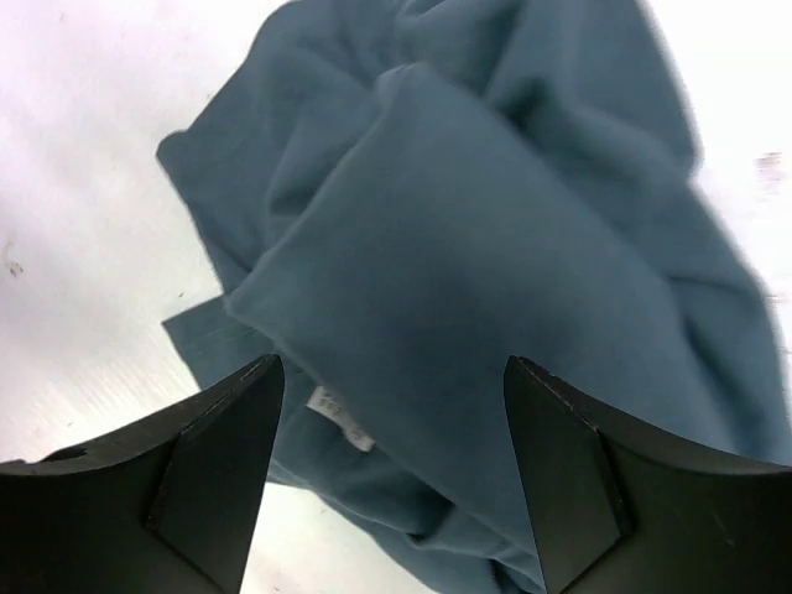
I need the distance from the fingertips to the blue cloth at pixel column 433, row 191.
The gap is 2.1 inches.

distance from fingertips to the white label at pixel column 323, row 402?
1.6 inches, roughly.

